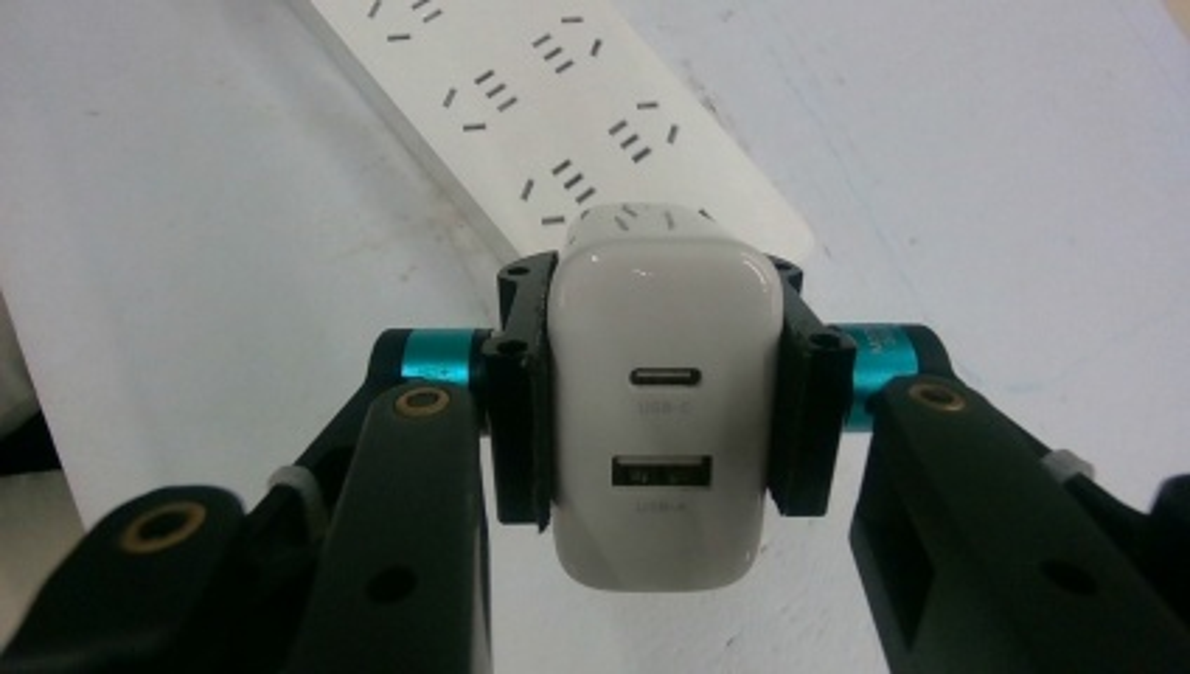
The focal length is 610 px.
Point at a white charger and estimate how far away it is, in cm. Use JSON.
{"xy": [663, 315], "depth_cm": 9.0}
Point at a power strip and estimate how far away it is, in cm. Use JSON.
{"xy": [523, 91], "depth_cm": 21.0}
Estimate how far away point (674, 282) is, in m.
0.089
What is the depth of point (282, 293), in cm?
21.4
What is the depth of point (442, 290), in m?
0.221
